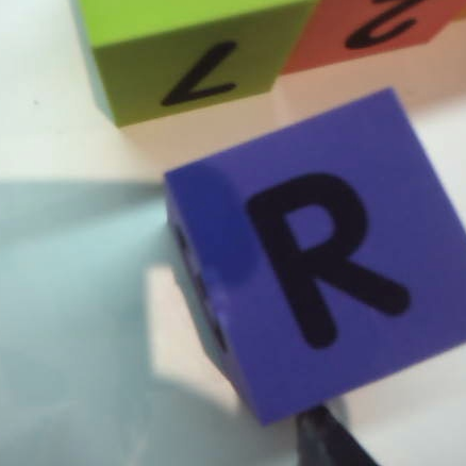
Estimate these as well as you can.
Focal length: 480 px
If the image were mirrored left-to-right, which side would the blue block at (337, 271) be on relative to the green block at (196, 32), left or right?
Left

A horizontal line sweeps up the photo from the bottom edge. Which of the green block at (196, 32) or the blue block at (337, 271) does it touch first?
The blue block

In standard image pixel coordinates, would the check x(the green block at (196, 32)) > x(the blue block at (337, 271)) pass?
No

